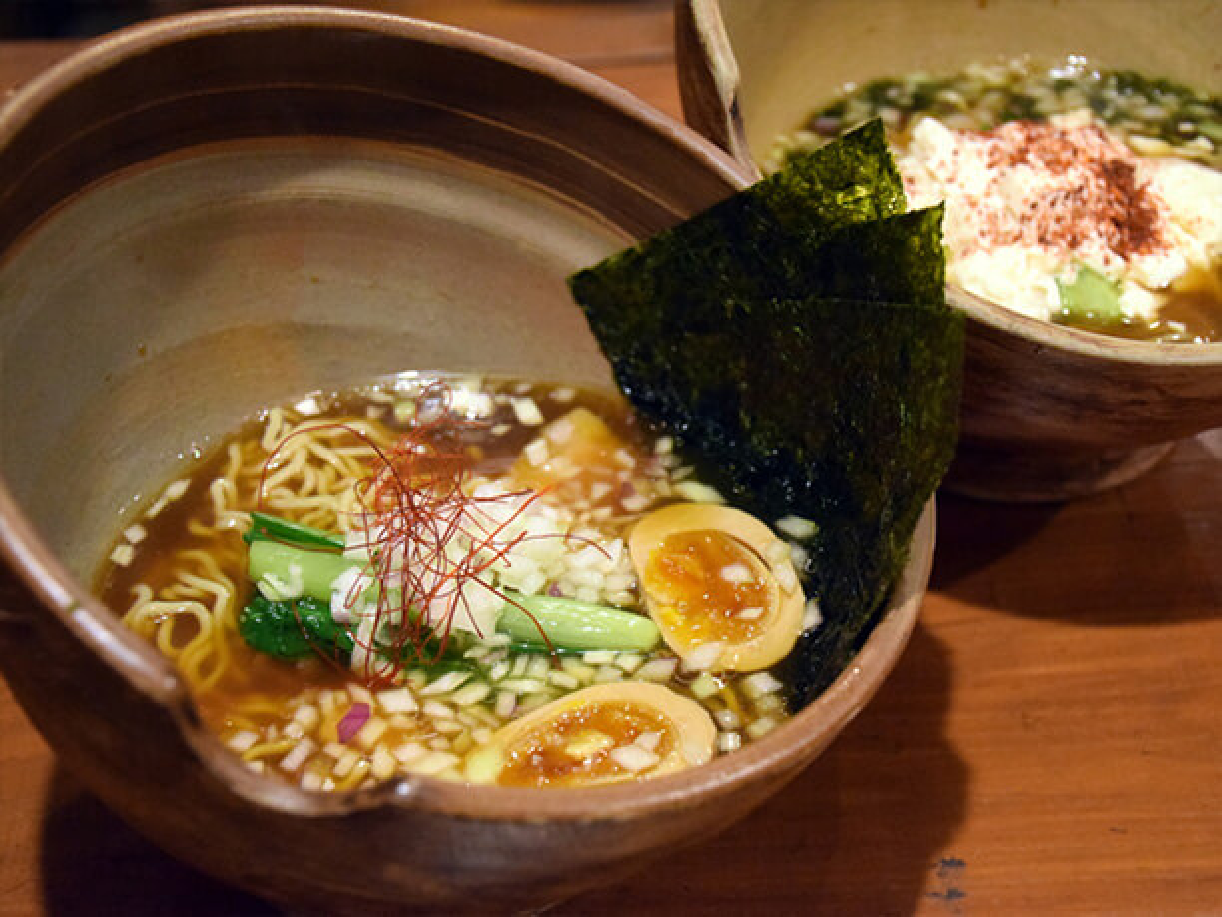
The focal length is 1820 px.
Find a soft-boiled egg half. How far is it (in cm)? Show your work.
Pixel: (717, 586)
Edge pixels: (649, 514), (783, 656)
Span in the image = √((783 − 649)² + (656 − 514)²) = 195 px
Physical span ≈ 4.3 cm
Distance = focal length × physical span ÷ span in the image = 1820 × 4.3 ÷ 195 = 40.1 cm
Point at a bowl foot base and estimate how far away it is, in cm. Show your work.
Pixel: (1045, 472)
Edge pixels: (947, 478), (1165, 456)
Span in the image = √((1165 − 947)² + (478 − 456)²) = 219 px
Physical span ≈ 5.5 cm
Distance = focal length × physical span ÷ span in the image = 1820 × 5.5 ÷ 219 = 45.7 cm
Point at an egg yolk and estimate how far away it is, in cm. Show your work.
Pixel: (584, 746)
Edge pixels: (502, 770), (669, 722)
Span in the image = √((669 − 502)² + (770 − 722)²) = 174 px
Physical span ≈ 3.5 cm
Distance = focal length × physical span ÷ span in the image = 1820 × 3.5 ÷ 174 = 36.6 cm
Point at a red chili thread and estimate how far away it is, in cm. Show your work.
Pixel: (424, 534)
Edge pixels: (420, 662), (428, 386)
Span in the image = √((428 − 420)² + (662 − 386)²) = 276 px
Physical span ≈ 6.1 cm
Distance = focal length × physical span ÷ span in the image = 1820 × 6.1 ÷ 276 = 40.2 cm
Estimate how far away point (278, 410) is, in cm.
44.0
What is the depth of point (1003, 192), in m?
0.476
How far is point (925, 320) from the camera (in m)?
0.366
